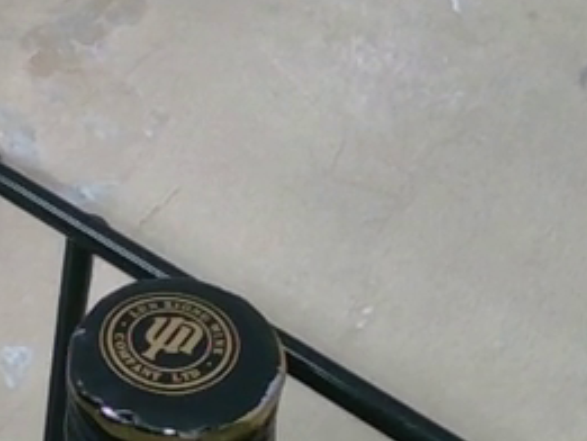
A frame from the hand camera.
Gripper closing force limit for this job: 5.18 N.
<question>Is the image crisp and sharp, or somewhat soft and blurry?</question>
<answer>Somewhat soft and blurry</answer>
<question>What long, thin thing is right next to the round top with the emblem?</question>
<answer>A black bar</answer>
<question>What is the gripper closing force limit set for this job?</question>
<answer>The gripper closing force limit is 5.18 N.</answer>
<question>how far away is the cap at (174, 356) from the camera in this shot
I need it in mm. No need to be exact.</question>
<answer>126</answer>
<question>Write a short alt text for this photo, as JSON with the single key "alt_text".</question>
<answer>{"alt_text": "A round black top with a gold emblem beside a black metal bar, above a scuffed pale surface"}</answer>
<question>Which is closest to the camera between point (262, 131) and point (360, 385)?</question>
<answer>point (360, 385)</answer>
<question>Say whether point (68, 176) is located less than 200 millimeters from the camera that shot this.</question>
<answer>No</answer>
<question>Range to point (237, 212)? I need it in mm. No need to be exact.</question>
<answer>370</answer>
